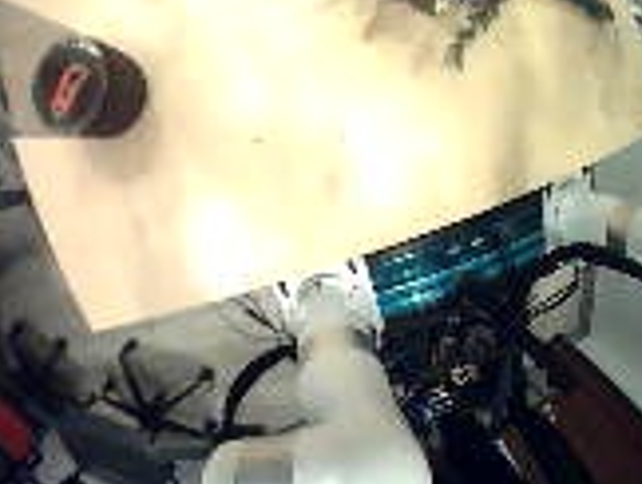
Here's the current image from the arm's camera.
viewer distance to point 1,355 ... 47 in.
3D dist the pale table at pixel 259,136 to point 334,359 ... 10 in.
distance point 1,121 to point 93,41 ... 6 in.
